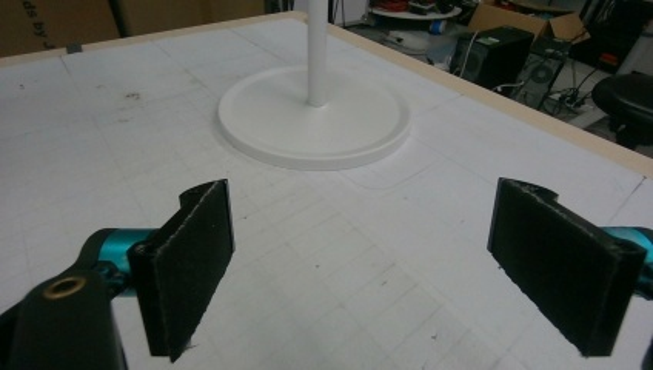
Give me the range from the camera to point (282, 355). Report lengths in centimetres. 17.6 centimetres
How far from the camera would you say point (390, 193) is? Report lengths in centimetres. 27.7 centimetres
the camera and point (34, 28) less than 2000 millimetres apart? yep
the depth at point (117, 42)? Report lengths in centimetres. 50.8 centimetres
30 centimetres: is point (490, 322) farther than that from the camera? nope
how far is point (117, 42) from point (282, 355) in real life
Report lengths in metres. 0.541 metres
